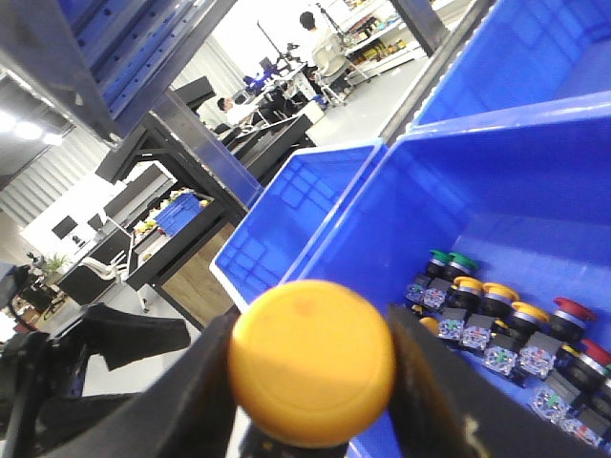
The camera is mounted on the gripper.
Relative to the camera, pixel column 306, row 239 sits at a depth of 107.8 cm.
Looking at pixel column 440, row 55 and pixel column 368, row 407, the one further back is pixel column 440, row 55.
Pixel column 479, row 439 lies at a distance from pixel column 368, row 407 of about 3.4 cm.
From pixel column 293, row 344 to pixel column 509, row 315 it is 45.3 cm.
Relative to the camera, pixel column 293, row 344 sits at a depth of 10.0 cm.
